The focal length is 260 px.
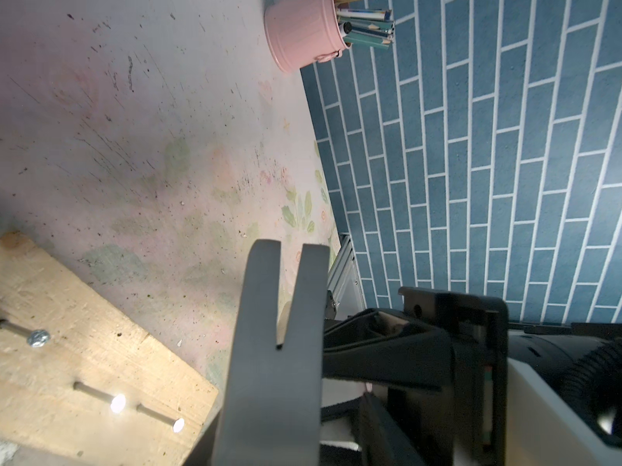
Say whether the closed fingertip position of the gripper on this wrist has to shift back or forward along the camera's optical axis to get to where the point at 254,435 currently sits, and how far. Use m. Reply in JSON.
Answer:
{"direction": "back", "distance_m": 0.031}

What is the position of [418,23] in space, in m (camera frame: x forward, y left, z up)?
(0.494, -0.189, 0.346)

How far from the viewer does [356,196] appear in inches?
27.39

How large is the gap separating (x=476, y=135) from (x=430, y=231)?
0.719ft

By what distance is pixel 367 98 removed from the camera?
579 millimetres

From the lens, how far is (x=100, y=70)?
0.697ft

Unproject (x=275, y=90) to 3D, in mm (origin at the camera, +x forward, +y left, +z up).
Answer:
(446, 61, 220)

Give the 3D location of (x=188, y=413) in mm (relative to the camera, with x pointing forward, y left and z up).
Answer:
(217, 108, -149)

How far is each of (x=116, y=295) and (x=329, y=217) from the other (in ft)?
1.578

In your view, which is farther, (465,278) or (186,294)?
(465,278)

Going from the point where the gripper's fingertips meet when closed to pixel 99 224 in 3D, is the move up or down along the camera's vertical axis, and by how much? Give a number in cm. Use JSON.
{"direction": "up", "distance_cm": 6.2}

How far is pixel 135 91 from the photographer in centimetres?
23.7

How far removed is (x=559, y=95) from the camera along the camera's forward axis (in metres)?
0.473

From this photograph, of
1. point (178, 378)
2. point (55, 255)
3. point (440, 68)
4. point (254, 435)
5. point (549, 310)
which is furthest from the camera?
point (549, 310)

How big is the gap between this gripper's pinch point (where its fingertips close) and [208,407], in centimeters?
19.9

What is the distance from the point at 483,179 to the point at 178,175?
58.5cm

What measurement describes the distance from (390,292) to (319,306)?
0.778m

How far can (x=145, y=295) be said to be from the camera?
9.04 inches

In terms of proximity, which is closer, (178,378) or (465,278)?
(178,378)

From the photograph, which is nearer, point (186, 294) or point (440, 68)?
point (186, 294)

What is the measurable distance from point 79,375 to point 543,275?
825mm

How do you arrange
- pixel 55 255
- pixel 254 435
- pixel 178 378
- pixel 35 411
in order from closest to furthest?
1. pixel 254 435
2. pixel 35 411
3. pixel 55 255
4. pixel 178 378

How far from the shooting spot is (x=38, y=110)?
0.577ft

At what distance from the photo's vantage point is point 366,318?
0.538 ft

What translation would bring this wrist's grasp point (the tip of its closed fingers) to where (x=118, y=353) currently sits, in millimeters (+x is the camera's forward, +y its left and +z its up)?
(81, 131, -23)

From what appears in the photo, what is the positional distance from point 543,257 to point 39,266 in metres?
0.814

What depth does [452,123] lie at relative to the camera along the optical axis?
545mm
